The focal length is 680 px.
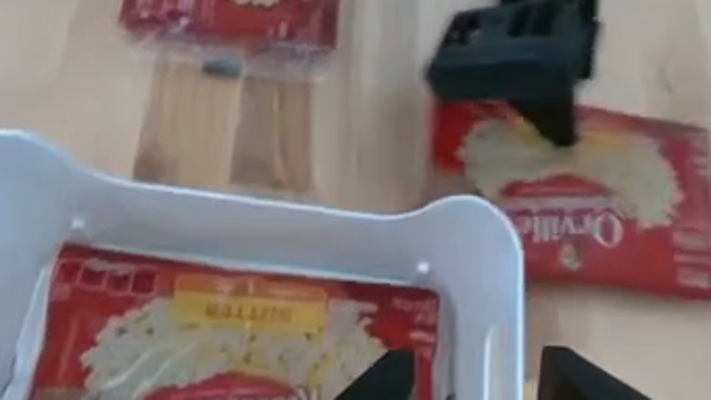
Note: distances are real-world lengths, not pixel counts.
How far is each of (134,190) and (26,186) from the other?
0.04 metres

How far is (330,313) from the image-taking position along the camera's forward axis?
27.6 cm

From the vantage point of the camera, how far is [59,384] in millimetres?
257

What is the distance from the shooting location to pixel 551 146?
1.147 feet

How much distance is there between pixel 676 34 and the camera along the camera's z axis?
15.68 inches

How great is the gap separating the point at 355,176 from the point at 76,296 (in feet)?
0.44

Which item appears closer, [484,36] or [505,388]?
[505,388]

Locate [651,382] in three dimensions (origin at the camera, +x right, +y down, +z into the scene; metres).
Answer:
(0.139, 0.085, 0.299)

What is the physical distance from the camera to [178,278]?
0.28 meters

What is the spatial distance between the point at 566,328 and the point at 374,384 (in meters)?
0.24

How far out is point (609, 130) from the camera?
355mm

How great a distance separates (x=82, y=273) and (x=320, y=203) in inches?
4.23

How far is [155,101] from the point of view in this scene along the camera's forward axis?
0.34 meters

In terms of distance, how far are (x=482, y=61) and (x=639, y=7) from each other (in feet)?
0.66

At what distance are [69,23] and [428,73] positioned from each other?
0.628 ft

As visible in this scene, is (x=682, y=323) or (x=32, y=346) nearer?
(x=32, y=346)

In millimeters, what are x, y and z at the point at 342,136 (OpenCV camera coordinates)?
(-5, -31, 342)

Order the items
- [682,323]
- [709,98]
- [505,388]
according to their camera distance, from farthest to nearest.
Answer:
1. [709,98]
2. [682,323]
3. [505,388]

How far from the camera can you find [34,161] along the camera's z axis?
25.1 cm

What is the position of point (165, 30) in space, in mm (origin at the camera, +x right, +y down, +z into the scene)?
(-92, -83, 352)

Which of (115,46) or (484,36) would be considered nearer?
(484,36)

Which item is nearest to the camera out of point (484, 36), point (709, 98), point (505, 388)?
point (505, 388)

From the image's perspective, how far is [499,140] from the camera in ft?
1.15
